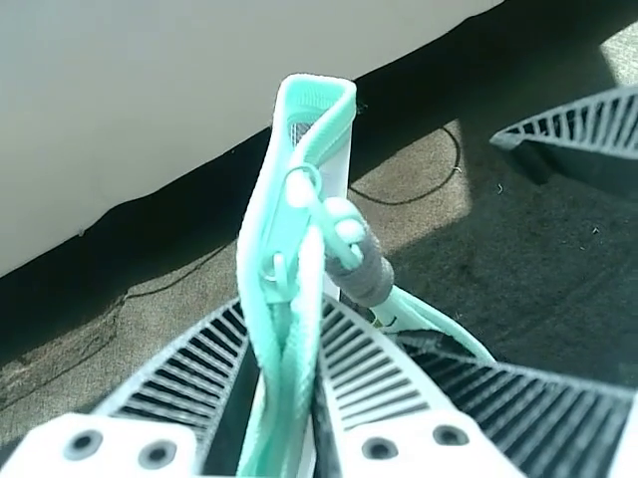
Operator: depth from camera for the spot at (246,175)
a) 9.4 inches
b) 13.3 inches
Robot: b
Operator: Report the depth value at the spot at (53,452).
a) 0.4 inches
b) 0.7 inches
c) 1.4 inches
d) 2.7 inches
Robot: d
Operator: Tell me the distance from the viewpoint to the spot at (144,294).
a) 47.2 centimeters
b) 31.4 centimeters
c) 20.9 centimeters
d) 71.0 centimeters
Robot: b
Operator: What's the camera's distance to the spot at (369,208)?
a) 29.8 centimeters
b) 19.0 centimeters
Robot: a
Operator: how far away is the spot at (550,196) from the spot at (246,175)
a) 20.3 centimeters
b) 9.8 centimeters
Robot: a
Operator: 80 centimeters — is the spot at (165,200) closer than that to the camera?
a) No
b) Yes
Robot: b
